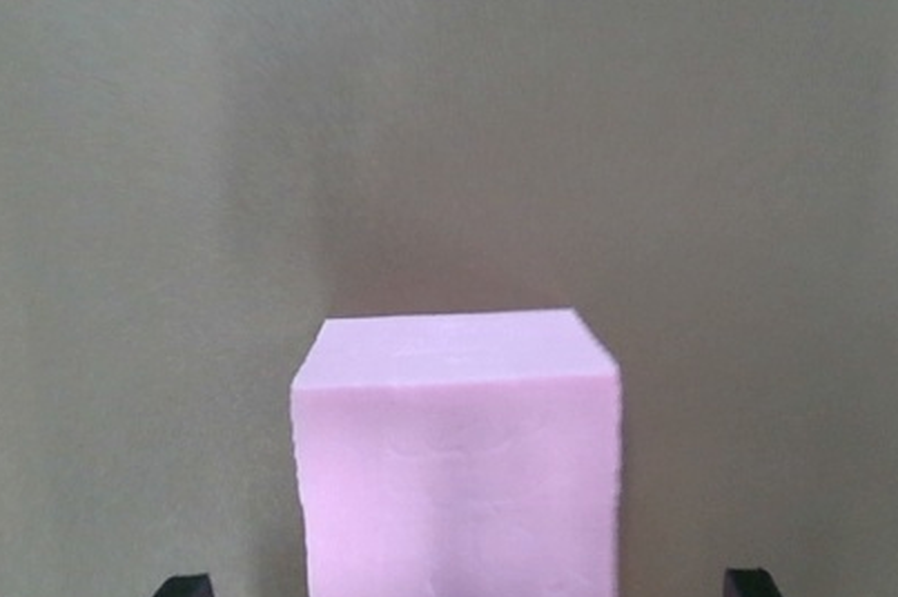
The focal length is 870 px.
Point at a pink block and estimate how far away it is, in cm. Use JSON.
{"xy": [455, 435], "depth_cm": 15.9}
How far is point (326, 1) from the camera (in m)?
0.20
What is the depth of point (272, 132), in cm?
20.7
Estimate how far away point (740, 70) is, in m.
0.21
